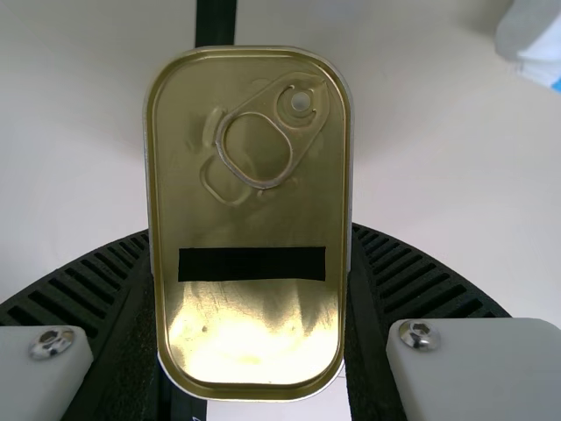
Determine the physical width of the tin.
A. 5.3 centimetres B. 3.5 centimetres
A.

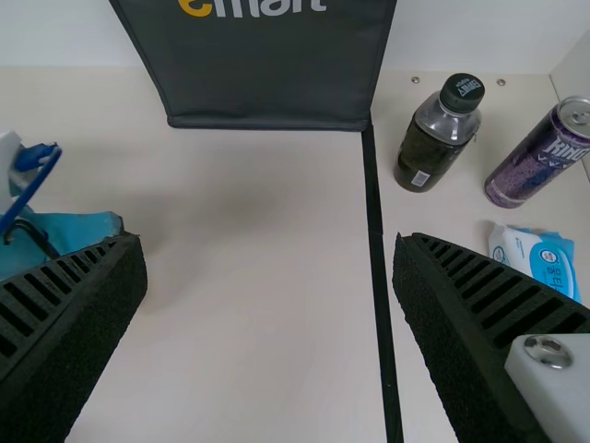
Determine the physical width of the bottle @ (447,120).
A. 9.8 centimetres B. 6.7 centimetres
B.

